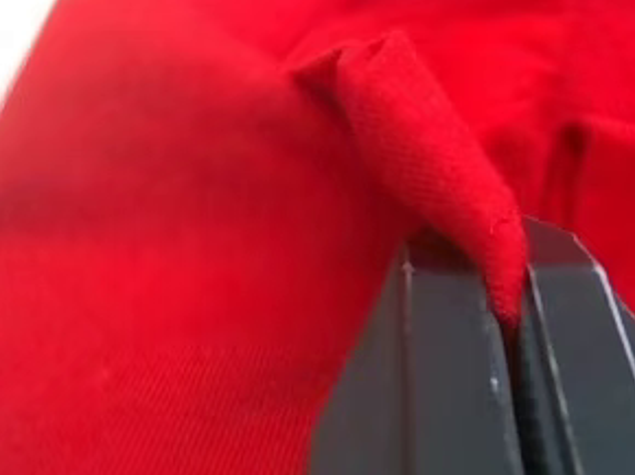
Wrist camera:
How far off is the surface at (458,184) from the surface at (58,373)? 4.8 cm.
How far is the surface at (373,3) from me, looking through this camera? 13.6 cm.
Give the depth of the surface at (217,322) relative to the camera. 9.8 cm.
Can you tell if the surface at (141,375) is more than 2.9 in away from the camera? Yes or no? Yes.
